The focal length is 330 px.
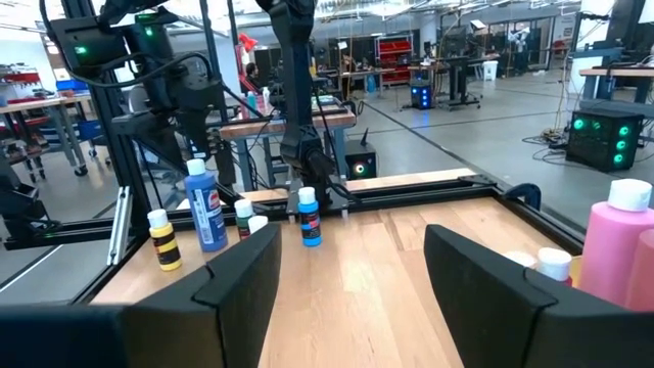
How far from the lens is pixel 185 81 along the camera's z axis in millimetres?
479

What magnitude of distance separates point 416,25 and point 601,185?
3.802 m

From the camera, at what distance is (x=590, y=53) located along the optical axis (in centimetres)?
334.2

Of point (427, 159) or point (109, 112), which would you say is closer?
point (109, 112)

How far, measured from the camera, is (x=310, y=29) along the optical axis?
0.582 m

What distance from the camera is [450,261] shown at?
0.089 metres

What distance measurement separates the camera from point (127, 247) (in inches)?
24.61

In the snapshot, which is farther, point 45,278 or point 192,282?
point 45,278

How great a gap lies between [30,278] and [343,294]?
2642 mm

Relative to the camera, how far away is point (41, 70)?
433.5cm

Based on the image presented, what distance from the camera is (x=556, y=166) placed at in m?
3.097

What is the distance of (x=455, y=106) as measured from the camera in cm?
605.5

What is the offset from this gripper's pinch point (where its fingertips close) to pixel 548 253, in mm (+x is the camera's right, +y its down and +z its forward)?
(205, 51, 210)

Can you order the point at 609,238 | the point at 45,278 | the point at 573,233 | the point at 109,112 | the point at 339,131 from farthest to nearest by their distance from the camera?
the point at 45,278, the point at 339,131, the point at 109,112, the point at 573,233, the point at 609,238

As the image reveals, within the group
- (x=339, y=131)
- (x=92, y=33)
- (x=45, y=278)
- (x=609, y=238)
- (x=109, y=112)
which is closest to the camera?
(x=609, y=238)

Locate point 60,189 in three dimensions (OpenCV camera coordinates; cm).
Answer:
(-308.5, 9.7, 383.5)

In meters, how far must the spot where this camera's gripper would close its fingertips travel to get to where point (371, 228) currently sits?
0.517

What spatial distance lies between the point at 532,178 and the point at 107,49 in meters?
3.241

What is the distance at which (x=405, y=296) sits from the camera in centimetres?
43.0

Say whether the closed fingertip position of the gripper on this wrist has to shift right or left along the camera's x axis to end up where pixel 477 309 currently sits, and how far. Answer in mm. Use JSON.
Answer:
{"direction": "right", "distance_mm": 25}

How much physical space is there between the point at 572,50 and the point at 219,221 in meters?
4.414

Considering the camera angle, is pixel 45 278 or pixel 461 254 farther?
pixel 45 278

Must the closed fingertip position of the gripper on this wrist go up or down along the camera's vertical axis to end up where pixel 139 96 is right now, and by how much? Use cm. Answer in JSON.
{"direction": "up", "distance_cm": 14.8}

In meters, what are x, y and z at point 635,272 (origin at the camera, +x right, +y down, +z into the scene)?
(0.261, 0.077, 0.278)

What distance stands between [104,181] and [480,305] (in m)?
4.724

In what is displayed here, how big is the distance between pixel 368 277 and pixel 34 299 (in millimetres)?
2367

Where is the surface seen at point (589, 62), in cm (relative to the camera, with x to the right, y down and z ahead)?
(274.9, -123.4, 343.0)
